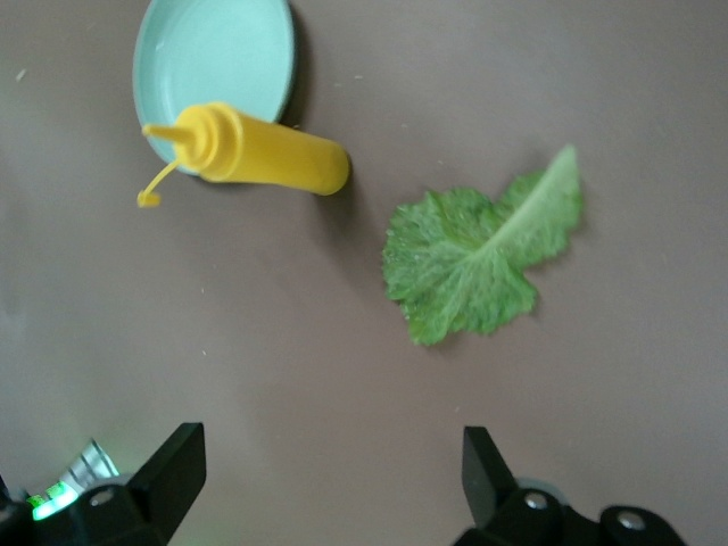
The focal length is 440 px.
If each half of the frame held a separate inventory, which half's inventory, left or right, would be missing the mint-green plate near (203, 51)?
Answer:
right
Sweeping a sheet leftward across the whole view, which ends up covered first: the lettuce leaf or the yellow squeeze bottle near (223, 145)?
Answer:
the lettuce leaf
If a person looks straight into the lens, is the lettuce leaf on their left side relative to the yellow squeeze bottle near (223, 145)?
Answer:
yes
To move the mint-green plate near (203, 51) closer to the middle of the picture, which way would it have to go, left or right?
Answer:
right
